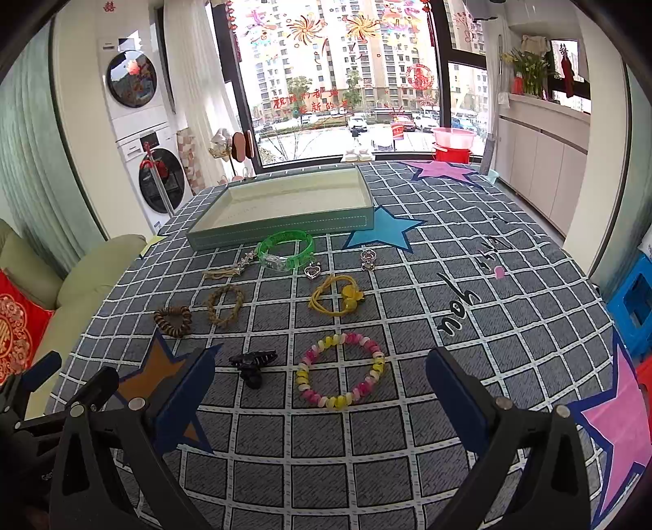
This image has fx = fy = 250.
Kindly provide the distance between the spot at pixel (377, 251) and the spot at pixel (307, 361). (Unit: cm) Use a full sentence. As the crow flies, the spot at pixel (377, 251) to the spot at pixel (307, 361) is 16.8 centimetres.
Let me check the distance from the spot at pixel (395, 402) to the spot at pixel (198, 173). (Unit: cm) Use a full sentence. distance from the spot at pixel (395, 402) to the spot at pixel (198, 173) is roughly 220.1 centimetres
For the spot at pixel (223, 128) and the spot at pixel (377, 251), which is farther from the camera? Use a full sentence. From the camera's viewpoint, the farther of the spot at pixel (223, 128) and the spot at pixel (377, 251) is the spot at pixel (223, 128).
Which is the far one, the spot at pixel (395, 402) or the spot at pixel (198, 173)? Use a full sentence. Looking at the spot at pixel (395, 402) and the spot at pixel (198, 173), the one further back is the spot at pixel (198, 173).
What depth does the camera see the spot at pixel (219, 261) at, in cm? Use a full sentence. The depth at the spot at pixel (219, 261) is 34.0 centimetres.
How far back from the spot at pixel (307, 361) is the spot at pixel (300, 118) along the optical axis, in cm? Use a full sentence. The front-to-back separation from the spot at pixel (307, 361) back to the spot at pixel (300, 118) is 166.8 centimetres.
